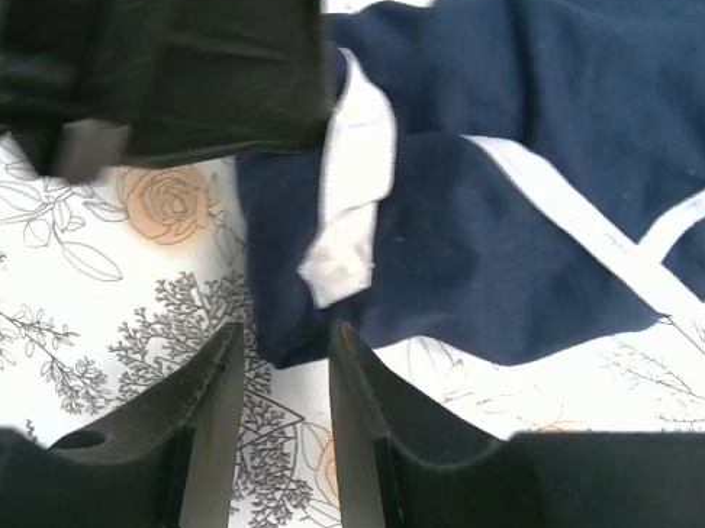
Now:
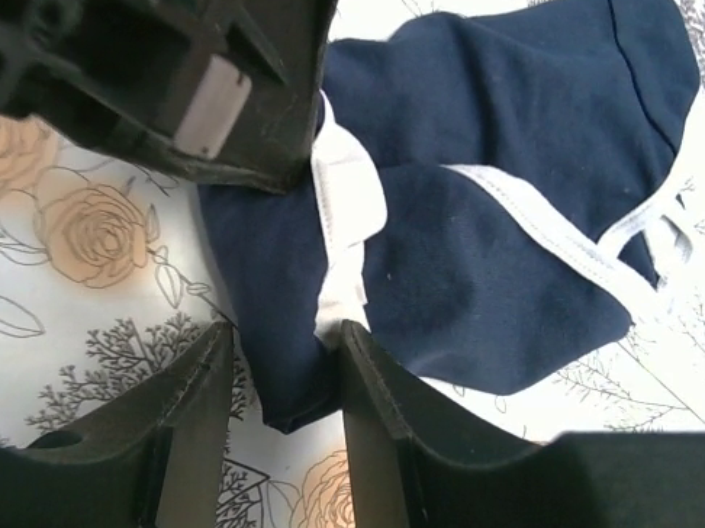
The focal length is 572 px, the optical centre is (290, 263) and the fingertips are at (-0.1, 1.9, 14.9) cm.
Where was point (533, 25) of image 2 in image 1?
out of view
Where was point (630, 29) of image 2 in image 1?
out of view
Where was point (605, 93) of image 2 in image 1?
[678, 63]
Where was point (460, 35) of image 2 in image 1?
out of view
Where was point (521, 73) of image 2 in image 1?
[574, 40]
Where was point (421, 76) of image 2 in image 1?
[455, 43]
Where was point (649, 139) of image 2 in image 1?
out of view
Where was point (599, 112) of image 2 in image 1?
[667, 84]
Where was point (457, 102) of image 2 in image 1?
[495, 70]
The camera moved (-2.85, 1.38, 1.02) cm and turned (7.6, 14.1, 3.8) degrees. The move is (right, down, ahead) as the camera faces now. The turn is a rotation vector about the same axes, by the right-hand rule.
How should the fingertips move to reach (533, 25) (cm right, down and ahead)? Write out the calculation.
In image 1: out of view, so can't triangulate
Estimated depth ≈ 16.7 cm
Right of the camera = (x − centre x) × depth ÷ focal length = (533 − 290) × 16.7 ÷ 572 = 7.1 cm
Down from the camera = (y − centre y) × depth ÷ focal length = (25 − 263) × 16.7 ÷ 572 = -6.9 cm
From the fingertips = (right, down, depth) − fingertips = (7.1, -6.9, 16.7) − (-0.1, 1.9, 14.9) = (7.2, -8.8, 1.8) cm
Is that point where the fingertips would close? no
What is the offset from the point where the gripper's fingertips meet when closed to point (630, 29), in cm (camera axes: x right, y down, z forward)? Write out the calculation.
In image 1: out of view, so can't triangulate
Estimated depth ≈ 16.8 cm
Right of the camera ≈ 10.1 cm
Down from the camera ≈ -7.0 cm
From the fingertips = (right, down, depth) − fingertips = (10.1, -7.0, 16.8) − (-0.1, 1.9, 14.9) = (10.2, -8.9, 1.9) cm
Is that point where the fingertips would close? no
